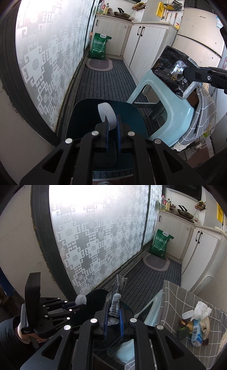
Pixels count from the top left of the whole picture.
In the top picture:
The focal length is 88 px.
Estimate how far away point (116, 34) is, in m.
1.14
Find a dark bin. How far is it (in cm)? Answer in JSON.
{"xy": [88, 113], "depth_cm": 31.1}
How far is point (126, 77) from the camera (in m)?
1.04
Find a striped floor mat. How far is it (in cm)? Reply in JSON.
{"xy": [107, 79], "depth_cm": 90.5}
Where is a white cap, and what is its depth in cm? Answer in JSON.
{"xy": [107, 113], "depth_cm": 10.7}
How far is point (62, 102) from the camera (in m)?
0.40
